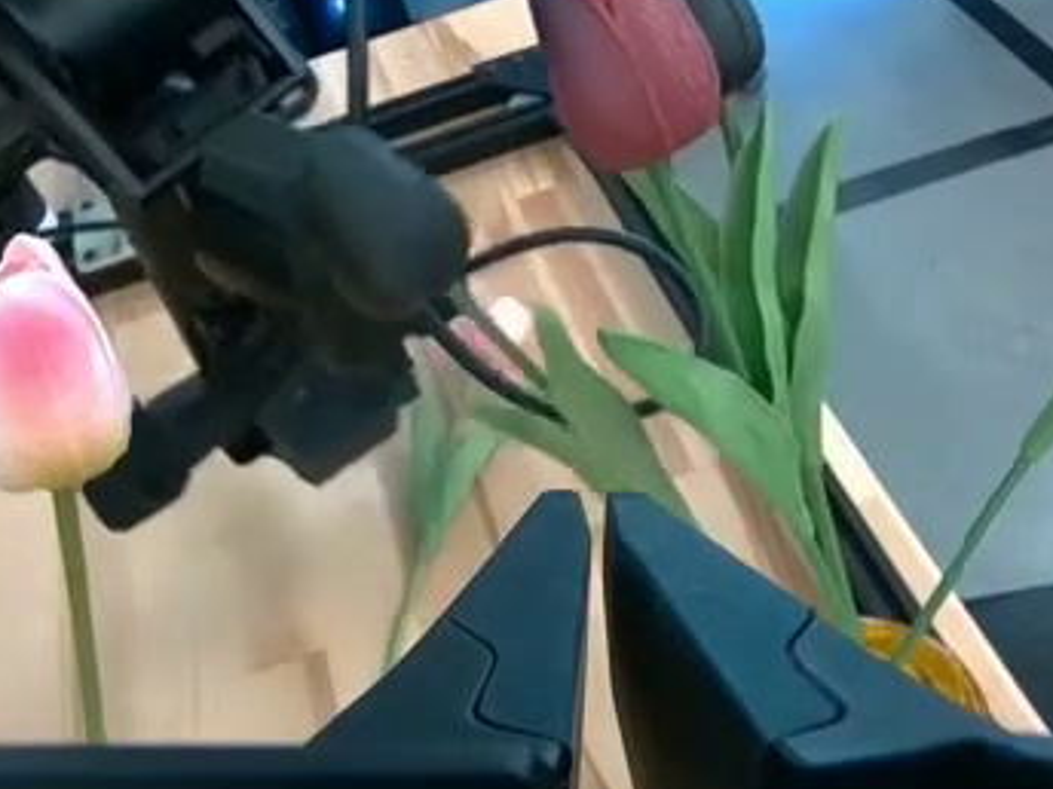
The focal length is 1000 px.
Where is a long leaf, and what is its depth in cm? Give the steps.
Pixel: (751, 197)
Endpoints: (744, 146), (760, 390)
Size in the image = √((760 − 744)² + (390 − 146)²) = 245 px
True size ≈ 6.0 cm
Depth = focal length × true size / size in the image = 1000 × 6.0 / 245 = 24.5 cm
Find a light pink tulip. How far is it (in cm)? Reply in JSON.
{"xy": [44, 399], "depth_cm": 17.5}
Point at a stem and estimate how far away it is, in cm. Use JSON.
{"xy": [935, 607], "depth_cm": 30.8}
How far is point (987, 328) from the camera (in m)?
1.530
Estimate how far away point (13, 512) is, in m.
0.549
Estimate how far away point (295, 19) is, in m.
2.135
